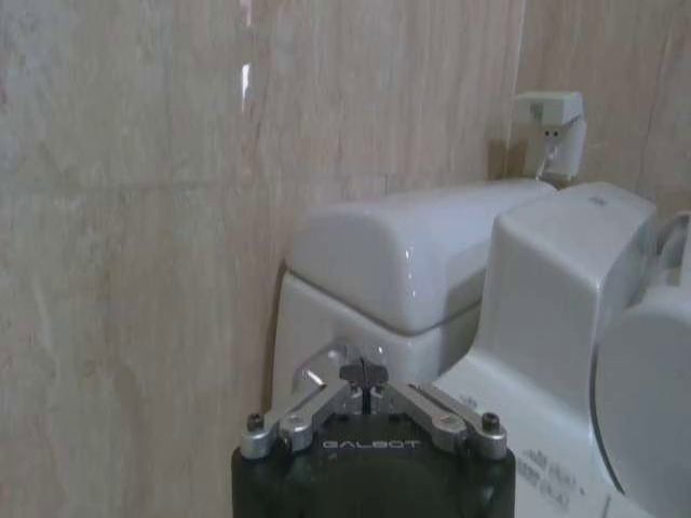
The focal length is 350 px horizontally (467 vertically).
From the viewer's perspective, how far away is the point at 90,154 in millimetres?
223

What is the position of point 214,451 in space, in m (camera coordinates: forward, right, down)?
(0.314, -0.121, 0.126)

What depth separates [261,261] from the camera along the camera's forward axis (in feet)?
1.083

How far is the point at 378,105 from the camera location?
1.418ft

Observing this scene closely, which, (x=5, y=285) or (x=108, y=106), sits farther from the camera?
(x=108, y=106)

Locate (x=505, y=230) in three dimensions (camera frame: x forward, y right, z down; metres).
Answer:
(0.228, 0.103, -0.017)

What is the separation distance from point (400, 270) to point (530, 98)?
1.765 feet

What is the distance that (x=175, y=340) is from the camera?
0.277m

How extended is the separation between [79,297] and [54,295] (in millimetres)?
13

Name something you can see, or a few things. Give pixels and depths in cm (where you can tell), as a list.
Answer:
- wall box (551,119): 62.3 cm
- tank (421,260)
- chrome lever (315,372)

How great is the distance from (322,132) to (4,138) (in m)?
0.245

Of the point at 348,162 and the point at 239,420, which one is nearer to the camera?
the point at 239,420

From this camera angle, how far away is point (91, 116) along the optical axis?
221mm

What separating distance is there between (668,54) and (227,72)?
0.756 meters

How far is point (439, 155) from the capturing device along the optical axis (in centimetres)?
56.6

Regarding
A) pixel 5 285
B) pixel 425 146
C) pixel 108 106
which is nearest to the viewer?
pixel 5 285

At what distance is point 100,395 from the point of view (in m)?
0.243

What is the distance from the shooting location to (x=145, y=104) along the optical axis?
0.243 meters
